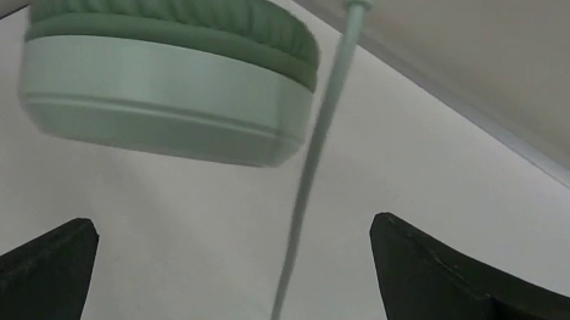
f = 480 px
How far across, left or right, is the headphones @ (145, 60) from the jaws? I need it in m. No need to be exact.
left: 0.02 meters
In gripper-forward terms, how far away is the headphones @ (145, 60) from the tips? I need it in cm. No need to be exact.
2 centimeters
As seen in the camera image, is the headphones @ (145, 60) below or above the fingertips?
above
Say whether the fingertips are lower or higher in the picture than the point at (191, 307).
higher
